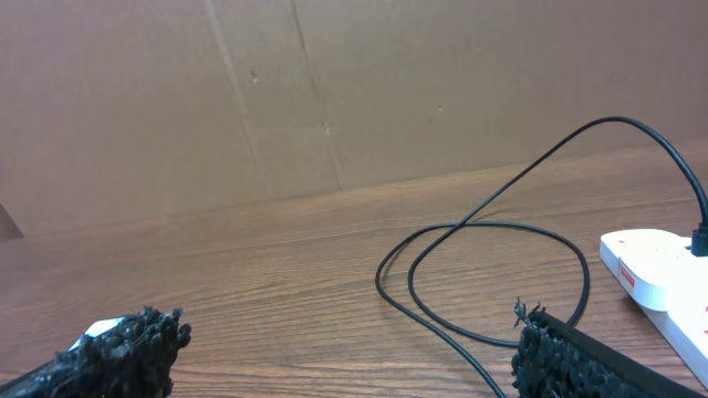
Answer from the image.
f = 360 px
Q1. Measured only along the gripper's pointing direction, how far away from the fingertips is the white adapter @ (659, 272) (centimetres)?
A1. About 14.7 centimeters.

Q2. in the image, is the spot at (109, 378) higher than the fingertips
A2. No.

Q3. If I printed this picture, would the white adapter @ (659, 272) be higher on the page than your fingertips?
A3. Yes.

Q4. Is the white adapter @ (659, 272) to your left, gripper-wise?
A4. No.

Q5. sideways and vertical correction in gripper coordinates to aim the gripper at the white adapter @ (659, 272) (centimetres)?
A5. Right 22.8 centimeters / down 8.9 centimeters.

